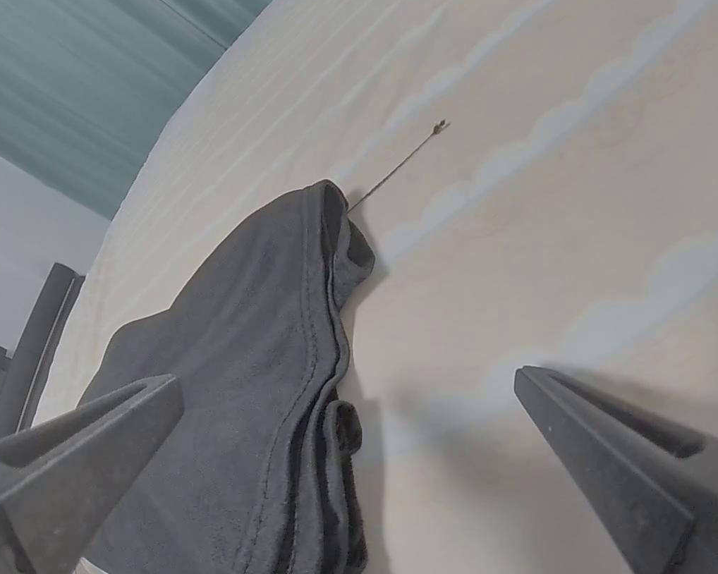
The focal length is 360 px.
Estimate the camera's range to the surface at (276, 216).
~19 centimeters
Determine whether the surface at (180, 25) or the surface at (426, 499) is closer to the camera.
the surface at (426, 499)
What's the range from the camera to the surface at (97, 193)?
~204 centimeters
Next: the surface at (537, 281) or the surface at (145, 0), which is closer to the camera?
the surface at (537, 281)
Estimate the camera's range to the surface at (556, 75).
~13 centimeters
